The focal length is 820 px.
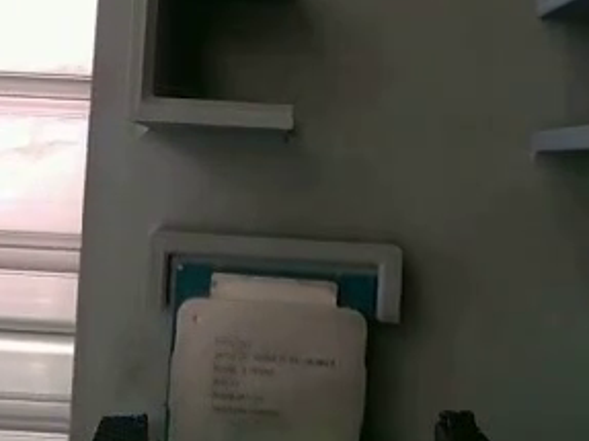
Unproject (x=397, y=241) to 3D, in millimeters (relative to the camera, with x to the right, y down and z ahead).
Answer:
(24, 5, 201)

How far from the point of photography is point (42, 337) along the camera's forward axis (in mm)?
205

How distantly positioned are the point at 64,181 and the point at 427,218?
0.090 m

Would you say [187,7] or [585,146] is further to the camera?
[187,7]

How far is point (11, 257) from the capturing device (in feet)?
0.668

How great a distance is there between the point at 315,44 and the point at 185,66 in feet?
0.105

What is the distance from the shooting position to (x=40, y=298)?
20.4 centimetres

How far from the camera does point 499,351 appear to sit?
0.672ft

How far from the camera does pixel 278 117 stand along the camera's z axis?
6.17 inches

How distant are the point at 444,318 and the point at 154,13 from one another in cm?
10.1

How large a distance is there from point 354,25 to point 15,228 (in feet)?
0.323

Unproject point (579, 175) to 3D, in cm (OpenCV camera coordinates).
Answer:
(6.9, -1.1, 20.2)

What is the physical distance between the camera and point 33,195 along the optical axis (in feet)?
0.663

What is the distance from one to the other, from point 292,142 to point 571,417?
0.311 ft

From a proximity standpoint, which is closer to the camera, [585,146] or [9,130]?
[585,146]

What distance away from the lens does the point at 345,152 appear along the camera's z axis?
0.650 feet

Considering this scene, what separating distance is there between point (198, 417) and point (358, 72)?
0.290ft

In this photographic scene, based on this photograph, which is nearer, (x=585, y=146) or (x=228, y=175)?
(x=585, y=146)

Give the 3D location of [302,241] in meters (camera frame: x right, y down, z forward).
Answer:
(0.002, 0.004, 0.189)

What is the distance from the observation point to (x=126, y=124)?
0.637ft

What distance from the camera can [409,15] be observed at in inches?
7.76
